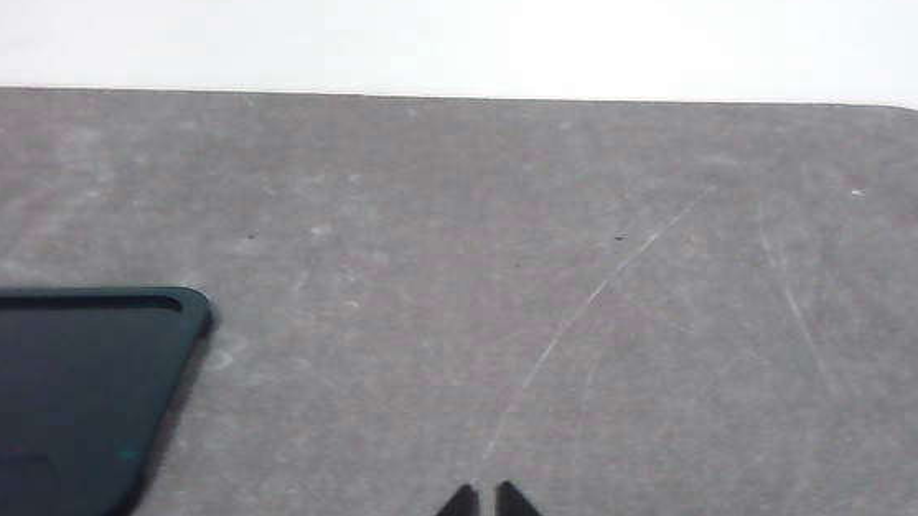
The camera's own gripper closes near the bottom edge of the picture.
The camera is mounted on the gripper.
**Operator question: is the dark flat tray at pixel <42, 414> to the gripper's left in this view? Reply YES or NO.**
YES.

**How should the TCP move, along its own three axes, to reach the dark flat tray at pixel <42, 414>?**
Left 17.8 cm, then down 6.8 cm, then forward 16.5 cm.

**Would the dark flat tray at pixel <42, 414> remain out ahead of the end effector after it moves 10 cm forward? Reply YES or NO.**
YES.

